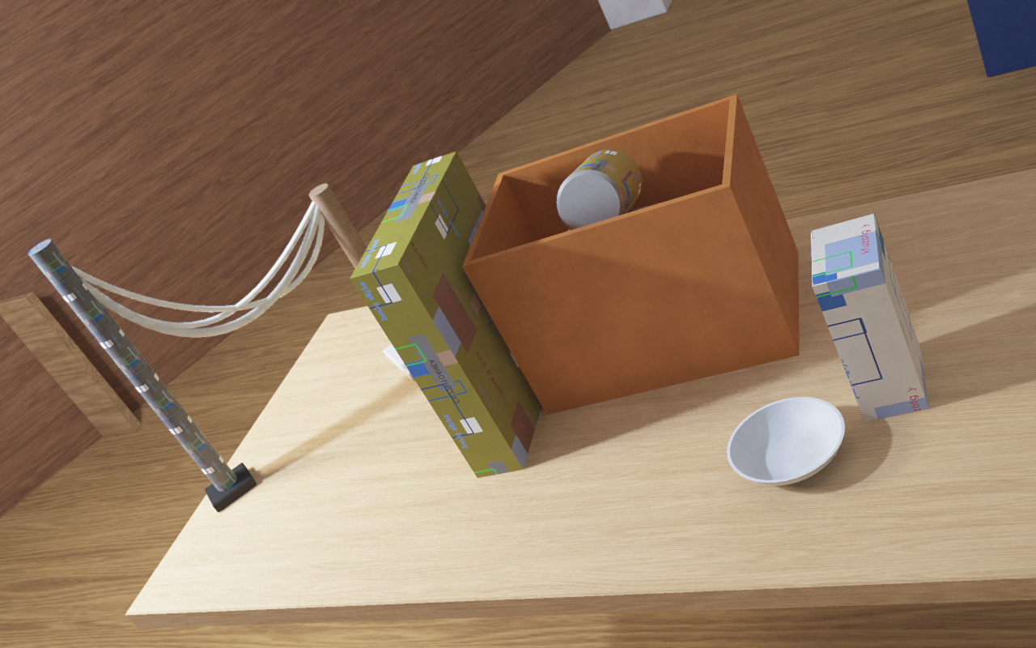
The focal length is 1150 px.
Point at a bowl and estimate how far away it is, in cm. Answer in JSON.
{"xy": [786, 441], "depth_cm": 112.5}
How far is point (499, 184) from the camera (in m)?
1.366
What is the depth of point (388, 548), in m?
1.278
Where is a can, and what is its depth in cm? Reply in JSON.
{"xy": [599, 189], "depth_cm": 121.4}
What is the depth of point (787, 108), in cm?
316.0
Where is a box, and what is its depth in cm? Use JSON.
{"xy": [447, 317], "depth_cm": 120.6}
